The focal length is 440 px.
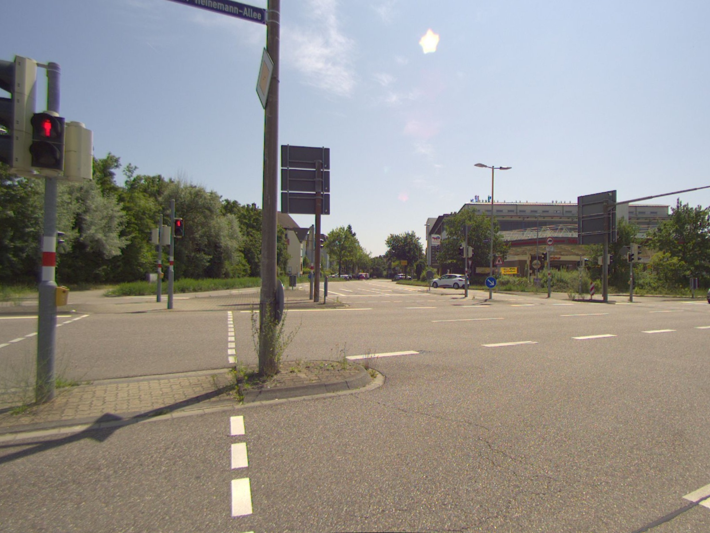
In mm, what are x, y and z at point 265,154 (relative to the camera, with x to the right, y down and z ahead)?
(-1179, -1423, 5913)

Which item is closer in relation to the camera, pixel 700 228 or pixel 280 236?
pixel 700 228

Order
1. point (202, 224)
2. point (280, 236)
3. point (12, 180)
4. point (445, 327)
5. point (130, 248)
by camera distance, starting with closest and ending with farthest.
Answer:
point (445, 327) < point (12, 180) < point (130, 248) < point (202, 224) < point (280, 236)

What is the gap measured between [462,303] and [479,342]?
385 inches

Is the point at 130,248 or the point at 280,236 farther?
the point at 280,236

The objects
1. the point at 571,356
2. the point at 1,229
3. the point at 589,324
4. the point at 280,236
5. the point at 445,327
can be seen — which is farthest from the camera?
the point at 280,236

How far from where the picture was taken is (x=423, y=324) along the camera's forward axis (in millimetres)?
11447

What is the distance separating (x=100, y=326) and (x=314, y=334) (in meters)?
4.73

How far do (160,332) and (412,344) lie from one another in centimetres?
514

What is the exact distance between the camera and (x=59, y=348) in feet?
24.7

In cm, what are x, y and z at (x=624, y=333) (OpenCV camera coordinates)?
(669, 159, 1043)

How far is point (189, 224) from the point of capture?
43.8m

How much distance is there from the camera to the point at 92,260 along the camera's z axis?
1189 inches

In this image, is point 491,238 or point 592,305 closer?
point 592,305

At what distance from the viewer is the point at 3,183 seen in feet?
74.0

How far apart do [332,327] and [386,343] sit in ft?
7.65

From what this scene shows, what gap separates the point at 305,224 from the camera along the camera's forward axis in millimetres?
21702

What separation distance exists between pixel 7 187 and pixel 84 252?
7265 mm

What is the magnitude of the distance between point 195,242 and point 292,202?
28588 mm

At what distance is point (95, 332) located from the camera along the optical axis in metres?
9.21

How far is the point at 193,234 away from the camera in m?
43.7

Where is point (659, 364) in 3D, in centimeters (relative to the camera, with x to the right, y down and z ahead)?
(505, 157, 692)

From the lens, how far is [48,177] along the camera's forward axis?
4.97m
